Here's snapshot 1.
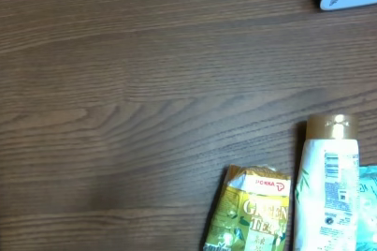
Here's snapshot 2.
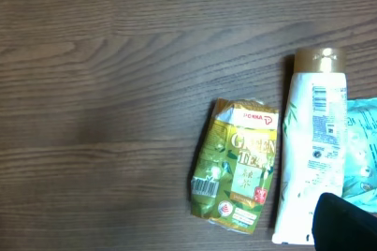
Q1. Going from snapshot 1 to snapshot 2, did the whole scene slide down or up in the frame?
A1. up

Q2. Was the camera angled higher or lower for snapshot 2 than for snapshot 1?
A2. lower

